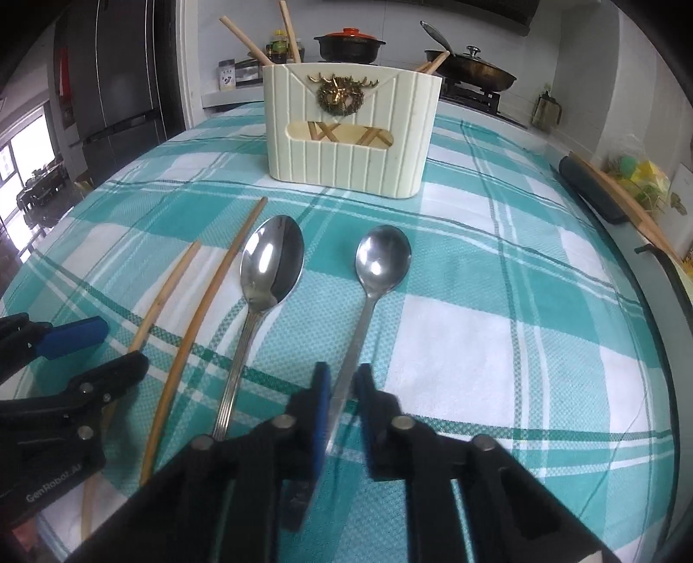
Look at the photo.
Query: How far apart, point to point, are the small spoon at (377, 277) and point (306, 301) (centimeters)? Number only.
Result: 4.4
Query: What's the range from the camera to the small spoon at (377, 277) (centimeters)? Number only.
Result: 15.8
Query: Can you tell how much farther the camera is from point (439, 120) than from point (186, 370) (centimeters)? Number only.
Result: 38.4
Query: Distance from camera to point (183, 244): does it exceed 10 centimeters?
Result: yep
Query: Give me the depth of point (179, 238). (in centimeters) Number only.
Result: 18.9
Query: I want to know how far point (509, 396) is from the camera. (in centimeters) Number only.
Result: 12.0
Query: how far away is point (306, 301) from the camera in this shot
(in centimeters) Number only.
Result: 15.5
